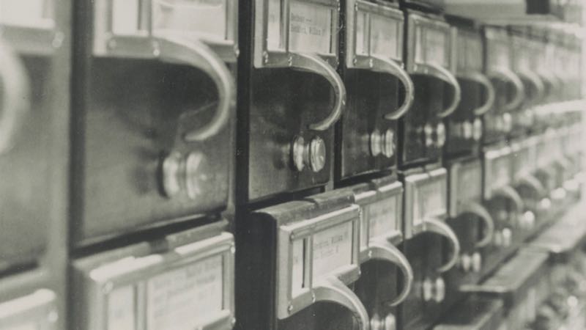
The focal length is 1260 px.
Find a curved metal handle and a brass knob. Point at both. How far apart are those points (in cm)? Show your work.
Curved metal handle: pixel (212, 70), depth ≈ 59.3 cm
Brass knob: pixel (182, 174), depth ≈ 61.7 cm
Difference in the image plane ≈ 5.2 cm
Depth difference = 61.7 - 59.3 = 2.4 cm
Straight-line distance = √(difference in the image plane² + depth difference²) = √(5.2² + 2.4²) = 5.7 cm
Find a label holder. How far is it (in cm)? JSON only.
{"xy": [385, 239], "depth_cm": 90.8}
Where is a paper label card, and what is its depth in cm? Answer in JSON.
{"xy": [332, 249], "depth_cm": 78.3}
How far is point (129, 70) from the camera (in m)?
0.588
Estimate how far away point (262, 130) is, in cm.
70.5
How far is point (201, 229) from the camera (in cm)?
65.2
